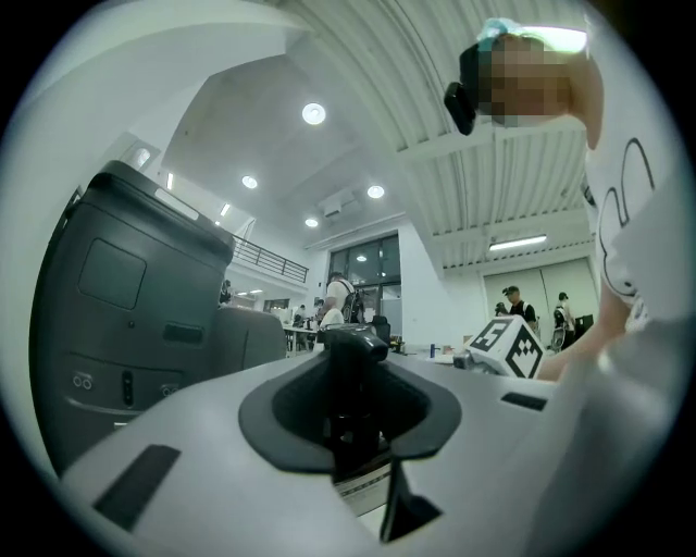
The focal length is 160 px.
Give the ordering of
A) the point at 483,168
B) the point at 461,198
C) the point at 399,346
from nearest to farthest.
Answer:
the point at 483,168, the point at 461,198, the point at 399,346

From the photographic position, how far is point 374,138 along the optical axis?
1180 mm

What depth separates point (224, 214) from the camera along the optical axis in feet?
14.959

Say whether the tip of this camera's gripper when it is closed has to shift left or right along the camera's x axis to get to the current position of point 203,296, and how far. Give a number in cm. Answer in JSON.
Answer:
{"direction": "left", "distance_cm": 42.7}

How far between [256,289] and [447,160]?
20.029 ft

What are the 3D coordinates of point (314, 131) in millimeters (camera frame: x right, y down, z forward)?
(-720, -3392, 3121)

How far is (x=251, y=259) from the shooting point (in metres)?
5.214

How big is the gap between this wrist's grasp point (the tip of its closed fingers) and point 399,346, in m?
3.516

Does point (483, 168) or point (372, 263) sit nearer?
point (483, 168)

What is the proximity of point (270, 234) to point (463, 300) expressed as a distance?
6.628m

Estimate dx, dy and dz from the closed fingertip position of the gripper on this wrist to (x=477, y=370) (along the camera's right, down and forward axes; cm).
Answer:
(14.1, 5.6, 2.7)

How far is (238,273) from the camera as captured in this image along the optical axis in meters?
4.800

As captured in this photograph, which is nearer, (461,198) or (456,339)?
(461,198)

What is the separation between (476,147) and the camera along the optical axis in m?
1.191

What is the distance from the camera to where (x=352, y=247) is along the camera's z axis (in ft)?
21.397

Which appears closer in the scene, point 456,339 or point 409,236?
point 456,339

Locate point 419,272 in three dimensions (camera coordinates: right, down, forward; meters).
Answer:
(2.117, -0.027, 4.428)

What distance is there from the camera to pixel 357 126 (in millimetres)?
1086

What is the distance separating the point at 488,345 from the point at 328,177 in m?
5.105

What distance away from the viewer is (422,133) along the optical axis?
1.239m

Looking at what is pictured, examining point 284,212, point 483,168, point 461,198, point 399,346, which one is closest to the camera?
point 483,168

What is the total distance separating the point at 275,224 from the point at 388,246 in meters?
4.360

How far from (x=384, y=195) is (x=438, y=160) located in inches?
135.67

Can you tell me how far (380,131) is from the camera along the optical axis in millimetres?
1110

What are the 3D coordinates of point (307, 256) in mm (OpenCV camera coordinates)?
(-1671, -761, 7054)

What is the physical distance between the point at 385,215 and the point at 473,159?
4188 mm

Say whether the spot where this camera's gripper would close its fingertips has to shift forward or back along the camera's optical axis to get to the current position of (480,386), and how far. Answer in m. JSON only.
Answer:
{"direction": "back", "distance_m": 0.065}
